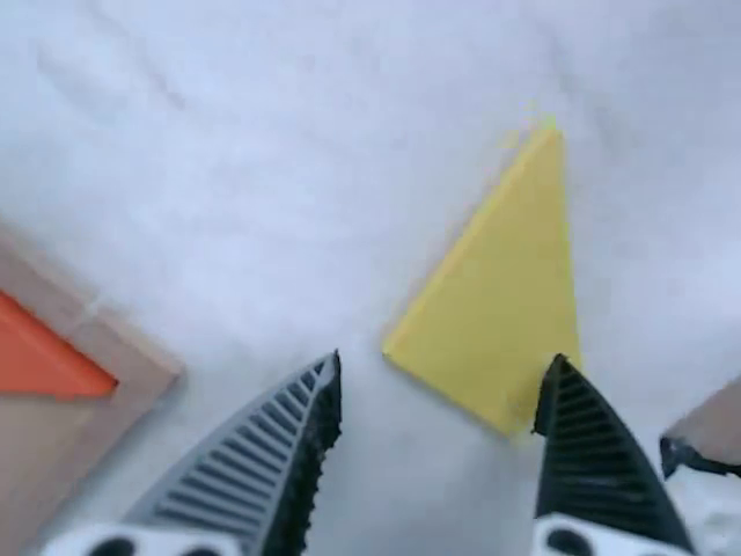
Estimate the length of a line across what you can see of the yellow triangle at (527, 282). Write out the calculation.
Real size ≈ 3.6 cm
Opposite edges: (462, 236), (576, 317)
Apparent size = √((576 - 462)² + (317 - 236)²) = 140 px
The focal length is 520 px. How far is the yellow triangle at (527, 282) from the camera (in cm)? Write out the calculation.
Depth = focal length × real size / apparent size = 520 × 3.6 / 140 = 13.4 cm
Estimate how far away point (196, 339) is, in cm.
13.5
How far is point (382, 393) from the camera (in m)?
0.14
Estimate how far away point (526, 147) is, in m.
0.12
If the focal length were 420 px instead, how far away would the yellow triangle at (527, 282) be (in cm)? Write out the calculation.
Depth = focal length × real size / apparent size = 420 × 3.6 / 140 = 10.8 cm
